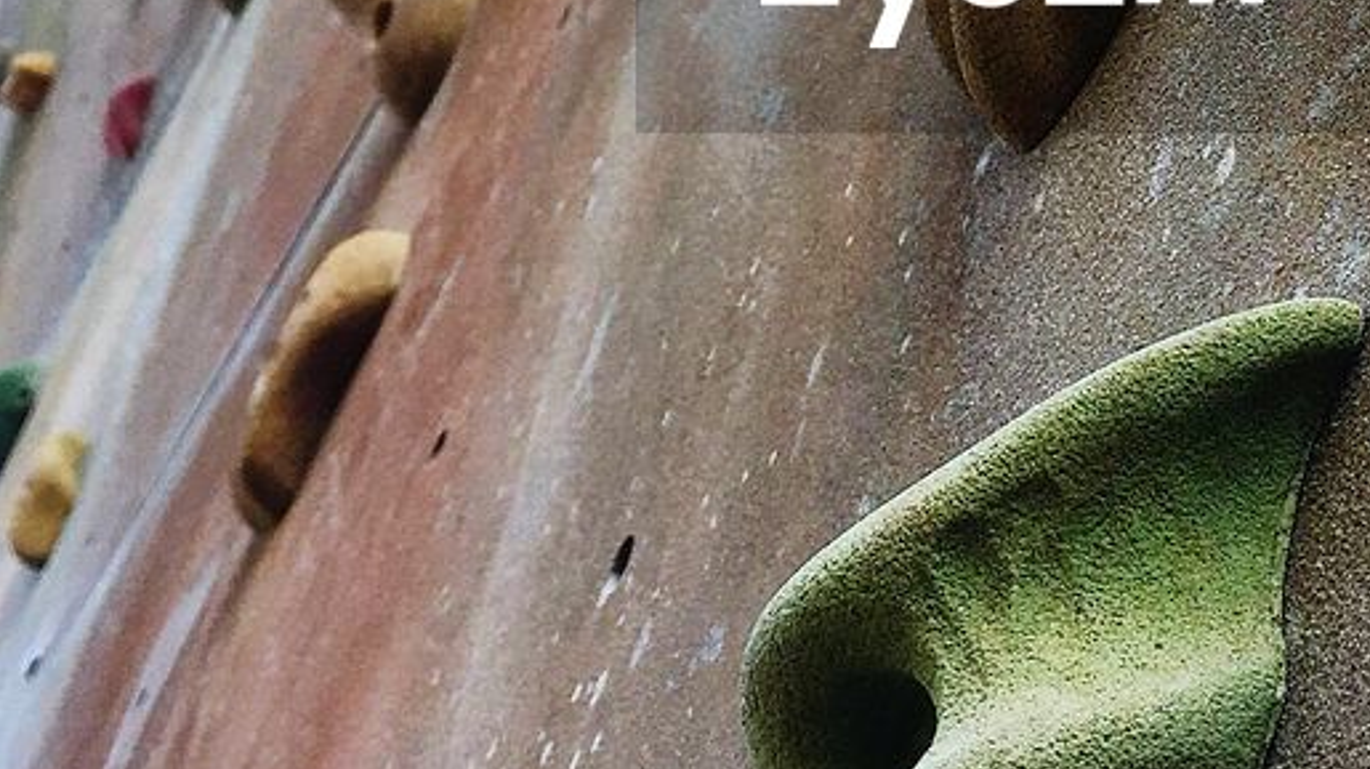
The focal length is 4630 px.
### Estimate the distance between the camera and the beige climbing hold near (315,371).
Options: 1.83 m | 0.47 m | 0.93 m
1.83 m

